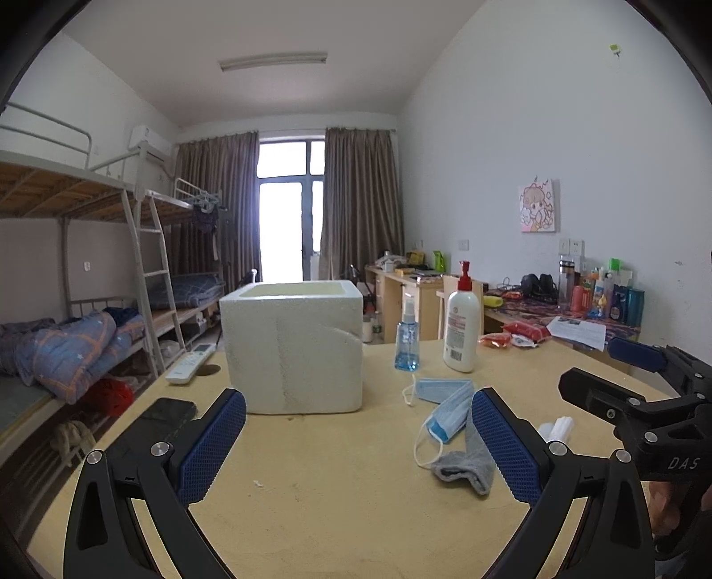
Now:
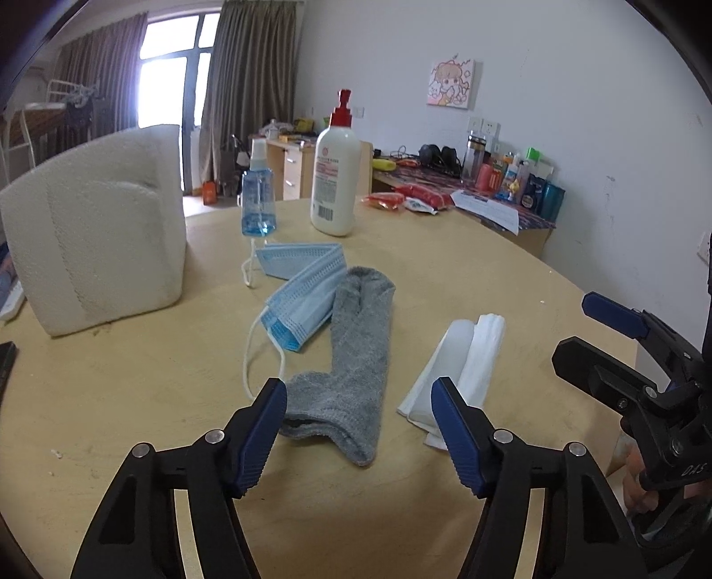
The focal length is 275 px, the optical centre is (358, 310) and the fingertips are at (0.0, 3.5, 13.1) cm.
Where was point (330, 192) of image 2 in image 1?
[459, 340]
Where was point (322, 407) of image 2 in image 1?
[464, 464]
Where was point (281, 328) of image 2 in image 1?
[438, 428]
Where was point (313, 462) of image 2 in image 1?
[454, 496]
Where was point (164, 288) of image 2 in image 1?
[353, 400]
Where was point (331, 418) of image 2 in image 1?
[470, 468]
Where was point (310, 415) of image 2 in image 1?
[459, 467]
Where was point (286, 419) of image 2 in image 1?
[444, 471]
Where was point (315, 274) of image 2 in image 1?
[457, 398]
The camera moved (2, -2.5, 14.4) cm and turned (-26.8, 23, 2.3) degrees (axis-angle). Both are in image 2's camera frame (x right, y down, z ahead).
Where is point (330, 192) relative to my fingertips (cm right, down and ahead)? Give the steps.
Match in image 1: (459, 340)
Lens distortion: too large to triangulate
Depth by eye ≈ 32.2 cm
Right of the camera ≈ -3.5 cm
Down from the camera ≈ -14.8 cm
Offset = (right, down, depth) - fingertips = (-3.5, -14.8, 32.2) - (0.0, 3.5, 13.1) = (-3.5, -18.3, 19.1) cm
Between the fingers? no
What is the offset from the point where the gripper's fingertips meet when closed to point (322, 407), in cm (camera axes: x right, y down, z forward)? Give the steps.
Match in image 1: (464, 464)
Lens distortion: too large to triangulate
Depth by eye ≈ 13.5 cm
Right of the camera ≈ -1.9 cm
Down from the camera ≈ 5.0 cm
Offset = (right, down, depth) - fingertips = (-1.9, 5.0, 13.5) - (0.0, 3.5, 13.1) = (-1.9, 1.5, 0.4) cm
Between the fingers? maybe
